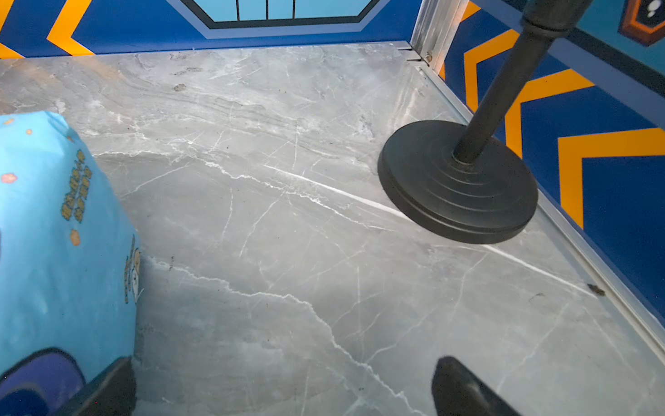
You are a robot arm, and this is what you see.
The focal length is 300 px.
> What's the camera depth reading for the point at [596, 327]? In cm, please.
It's roughly 20.4 centimetres from the lens.
> How far would I have to move to get from the point at [287, 189] to the point at [293, 9] in a straight line? In cm, please.
About 27.6 centimetres apart.
> Camera distance of the point at [293, 9]? In cm, please.
It's about 38.7 centimetres away.
> Tell me the distance between the point at [143, 369] and the point at [291, 375]. In cm, please.
Around 7.5 centimetres.
> Which is more close to camera, the point at [264, 101] or the point at [291, 375]?
The point at [291, 375].
> Which has the larger depth value, the point at [143, 369] or the point at [52, 295]?
The point at [143, 369] is further.
